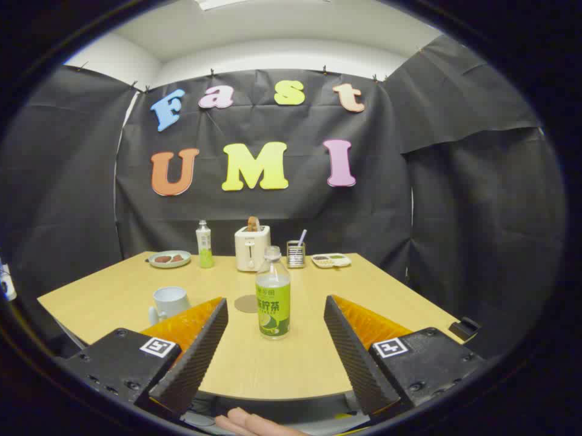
**Locate any cup and estimate the distance from the camera (cm). It may not be in the frame, in which case answer "not visible".**
column 169, row 303, 28.2 centimeters

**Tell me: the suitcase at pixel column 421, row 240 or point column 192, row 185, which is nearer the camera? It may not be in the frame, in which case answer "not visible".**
not visible

**How far is point column 282, row 218 from me, looking through this camera?**
About 98.5 centimeters.

**Checking: how far is the bottle at pixel column 273, row 292 from my camera right now? It may not be in the frame, in which case answer "not visible".**
About 29.8 centimeters.

